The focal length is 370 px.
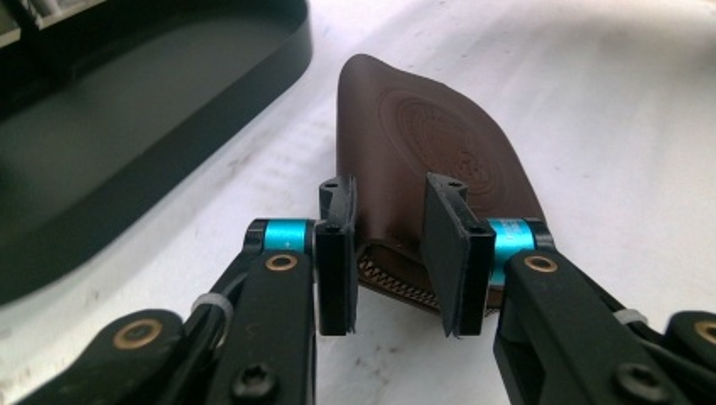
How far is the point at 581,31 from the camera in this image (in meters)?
0.288

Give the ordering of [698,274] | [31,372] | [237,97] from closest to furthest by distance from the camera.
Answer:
[31,372] → [698,274] → [237,97]

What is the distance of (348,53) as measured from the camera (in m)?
0.271

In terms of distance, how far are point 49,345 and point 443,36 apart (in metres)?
0.300

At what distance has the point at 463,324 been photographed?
0.252 feet

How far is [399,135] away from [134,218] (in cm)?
13.5

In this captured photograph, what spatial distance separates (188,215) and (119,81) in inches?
5.48

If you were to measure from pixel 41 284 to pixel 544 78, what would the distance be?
0.304m

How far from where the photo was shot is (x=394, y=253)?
0.320 feet

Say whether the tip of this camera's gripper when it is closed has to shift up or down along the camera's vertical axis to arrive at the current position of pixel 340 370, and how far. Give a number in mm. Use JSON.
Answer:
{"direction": "down", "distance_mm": 55}

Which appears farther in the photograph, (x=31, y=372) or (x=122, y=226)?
(x=122, y=226)

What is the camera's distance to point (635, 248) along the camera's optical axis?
6.55 inches

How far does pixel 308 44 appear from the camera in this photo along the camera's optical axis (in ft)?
0.820

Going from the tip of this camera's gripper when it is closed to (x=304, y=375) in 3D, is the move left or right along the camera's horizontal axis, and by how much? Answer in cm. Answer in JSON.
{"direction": "left", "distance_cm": 1.6}

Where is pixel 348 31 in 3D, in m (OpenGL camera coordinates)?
(-0.008, 0.137, -0.291)

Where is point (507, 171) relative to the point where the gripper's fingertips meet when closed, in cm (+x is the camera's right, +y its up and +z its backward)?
(4.7, 1.9, -2.5)

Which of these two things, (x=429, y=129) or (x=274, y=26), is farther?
(x=274, y=26)

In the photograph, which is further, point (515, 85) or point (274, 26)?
point (274, 26)

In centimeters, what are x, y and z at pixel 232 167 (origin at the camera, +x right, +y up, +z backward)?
(-6.9, 1.9, -20.0)

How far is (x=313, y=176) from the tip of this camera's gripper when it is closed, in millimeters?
91

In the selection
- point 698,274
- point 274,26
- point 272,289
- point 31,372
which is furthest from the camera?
point 274,26

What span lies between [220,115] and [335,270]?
0.153 metres

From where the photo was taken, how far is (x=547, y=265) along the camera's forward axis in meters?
0.071

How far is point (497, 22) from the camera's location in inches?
11.74

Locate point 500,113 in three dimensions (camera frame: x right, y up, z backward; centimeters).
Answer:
(8.8, 5.5, -22.6)

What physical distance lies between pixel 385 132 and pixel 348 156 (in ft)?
0.059

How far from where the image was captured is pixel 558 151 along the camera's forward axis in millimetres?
206
